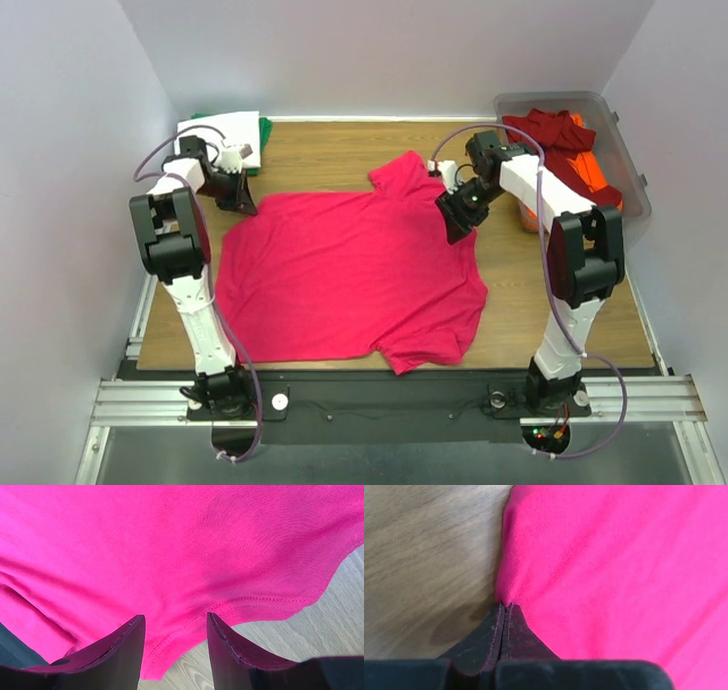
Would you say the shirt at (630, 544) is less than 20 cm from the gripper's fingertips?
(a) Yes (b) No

a

